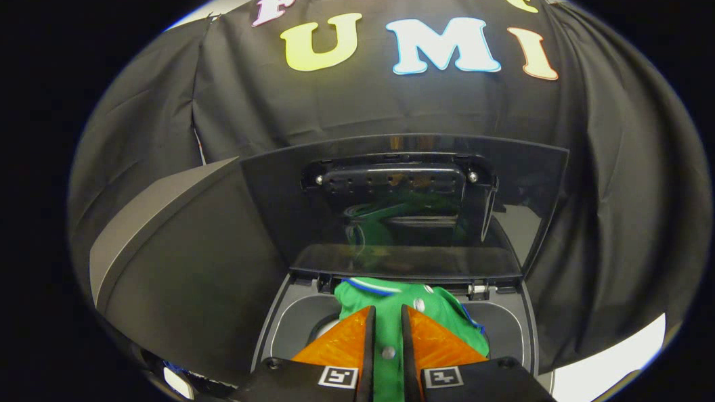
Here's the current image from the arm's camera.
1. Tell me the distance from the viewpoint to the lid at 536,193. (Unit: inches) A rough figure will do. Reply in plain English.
The lid at 536,193 is at a depth of 7 inches.
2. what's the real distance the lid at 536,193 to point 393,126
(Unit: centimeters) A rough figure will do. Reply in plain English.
The Euclidean distance from the lid at 536,193 to point 393,126 measures 59 centimeters.
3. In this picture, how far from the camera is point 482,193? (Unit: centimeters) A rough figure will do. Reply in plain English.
Point 482,193 lies at roughly 19 centimeters from the camera.
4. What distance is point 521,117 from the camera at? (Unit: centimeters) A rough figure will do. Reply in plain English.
The z-distance from the camera to point 521,117 is 55 centimeters.
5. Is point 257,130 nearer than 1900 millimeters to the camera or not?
yep
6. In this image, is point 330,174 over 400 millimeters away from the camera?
nope
